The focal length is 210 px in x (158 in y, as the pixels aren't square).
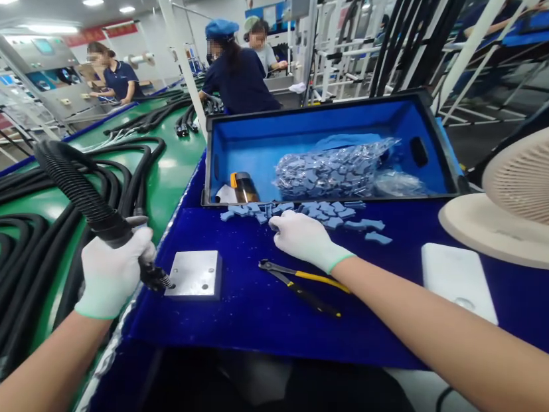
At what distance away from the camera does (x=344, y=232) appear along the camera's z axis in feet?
1.659

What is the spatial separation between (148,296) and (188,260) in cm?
12.9

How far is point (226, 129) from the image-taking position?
739 millimetres

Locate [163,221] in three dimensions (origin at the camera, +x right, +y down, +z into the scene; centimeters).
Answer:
(-36.5, 6.6, 62.6)

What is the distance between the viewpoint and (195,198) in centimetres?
64.9

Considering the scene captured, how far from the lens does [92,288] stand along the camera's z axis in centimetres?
21.6

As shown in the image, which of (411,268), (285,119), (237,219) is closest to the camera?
(411,268)

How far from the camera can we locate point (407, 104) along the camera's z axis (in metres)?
0.724

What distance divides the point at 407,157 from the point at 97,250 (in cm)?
87.8

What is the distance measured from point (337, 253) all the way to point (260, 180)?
46.4 centimetres

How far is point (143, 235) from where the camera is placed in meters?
0.259

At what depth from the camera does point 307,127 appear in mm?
782

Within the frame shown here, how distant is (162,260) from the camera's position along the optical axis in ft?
1.420

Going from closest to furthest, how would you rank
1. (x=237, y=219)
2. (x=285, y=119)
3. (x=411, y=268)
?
(x=411, y=268) → (x=237, y=219) → (x=285, y=119)

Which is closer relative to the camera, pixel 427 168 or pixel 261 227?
pixel 261 227

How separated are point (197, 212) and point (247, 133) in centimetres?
43.8

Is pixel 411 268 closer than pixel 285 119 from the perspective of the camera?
Yes

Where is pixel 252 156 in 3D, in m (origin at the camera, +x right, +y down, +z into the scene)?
(-0.086, -0.241, 0.772)

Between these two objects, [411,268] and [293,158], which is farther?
[293,158]

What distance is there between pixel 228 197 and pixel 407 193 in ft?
1.699

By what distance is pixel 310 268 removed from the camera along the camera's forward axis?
0.413 metres

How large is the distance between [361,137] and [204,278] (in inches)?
26.19

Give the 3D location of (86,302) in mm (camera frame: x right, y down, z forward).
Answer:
(-230, 159, 213)
